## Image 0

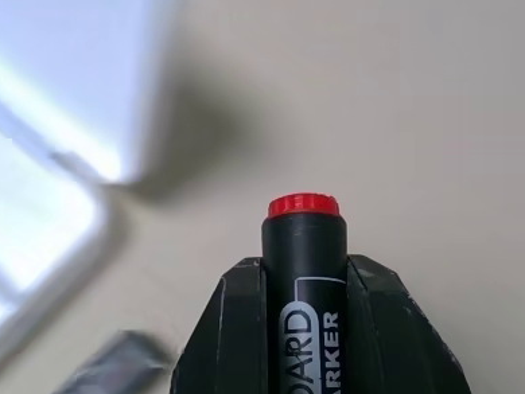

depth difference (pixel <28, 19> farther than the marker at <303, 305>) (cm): 8
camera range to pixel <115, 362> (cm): 17
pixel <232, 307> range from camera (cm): 10
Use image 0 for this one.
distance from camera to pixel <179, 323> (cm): 19
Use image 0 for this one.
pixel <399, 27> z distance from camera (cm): 25
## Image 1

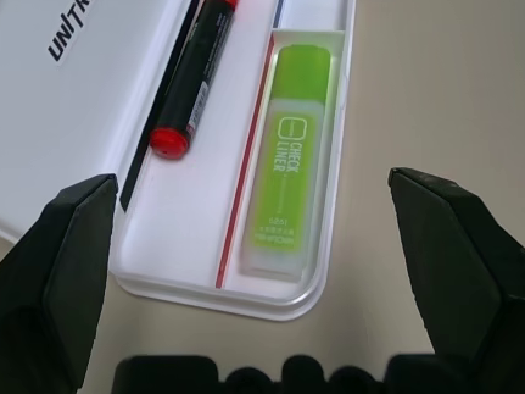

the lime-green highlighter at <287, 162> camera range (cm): 20
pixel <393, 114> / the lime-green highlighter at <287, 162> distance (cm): 6
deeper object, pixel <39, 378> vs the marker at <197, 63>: marker at <197, 63>
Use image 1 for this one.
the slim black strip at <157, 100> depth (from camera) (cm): 22
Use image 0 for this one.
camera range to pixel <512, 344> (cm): 19
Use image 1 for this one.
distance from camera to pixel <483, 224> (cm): 9
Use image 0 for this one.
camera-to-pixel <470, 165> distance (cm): 22
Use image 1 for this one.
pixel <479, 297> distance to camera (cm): 8
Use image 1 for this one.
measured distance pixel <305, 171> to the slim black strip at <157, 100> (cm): 8
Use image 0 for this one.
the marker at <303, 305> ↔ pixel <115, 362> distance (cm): 9
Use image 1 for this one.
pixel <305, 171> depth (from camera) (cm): 20
